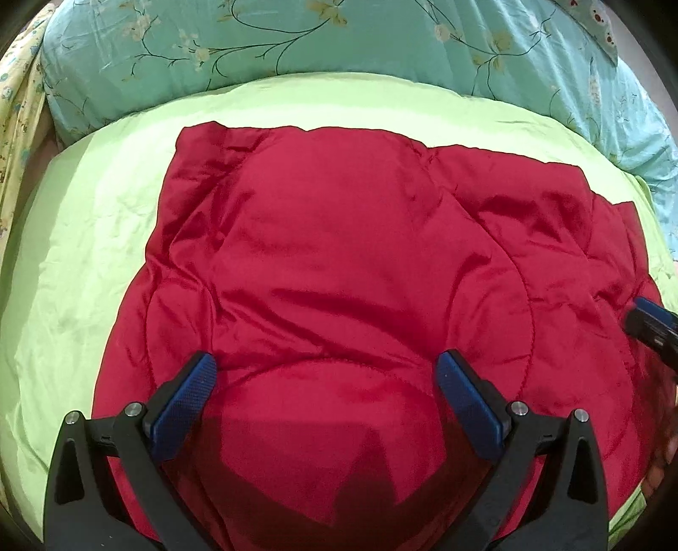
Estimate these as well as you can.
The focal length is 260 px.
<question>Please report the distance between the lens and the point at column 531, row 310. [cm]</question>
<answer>10.0</answer>
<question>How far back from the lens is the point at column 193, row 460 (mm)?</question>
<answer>81</answer>
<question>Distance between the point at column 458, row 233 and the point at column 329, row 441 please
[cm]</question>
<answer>10.7</answer>
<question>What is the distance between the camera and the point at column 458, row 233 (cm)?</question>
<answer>11.2</answer>
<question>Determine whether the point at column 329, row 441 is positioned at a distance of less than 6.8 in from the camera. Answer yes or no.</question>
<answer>yes</answer>
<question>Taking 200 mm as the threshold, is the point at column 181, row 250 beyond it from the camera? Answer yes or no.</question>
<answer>no</answer>
